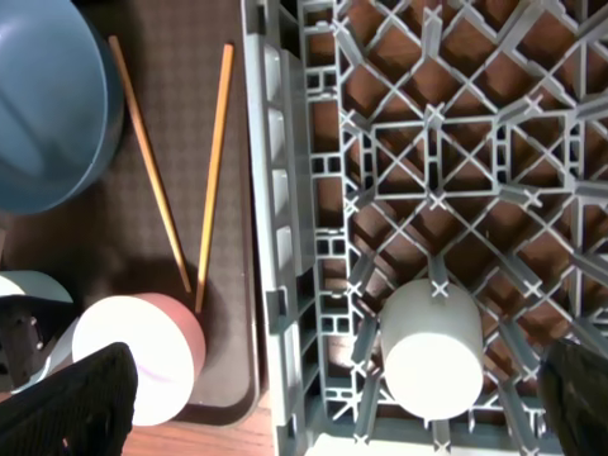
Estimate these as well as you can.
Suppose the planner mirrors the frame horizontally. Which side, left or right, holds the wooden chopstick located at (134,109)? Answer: Right.
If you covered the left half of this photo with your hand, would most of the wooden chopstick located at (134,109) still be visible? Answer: No.
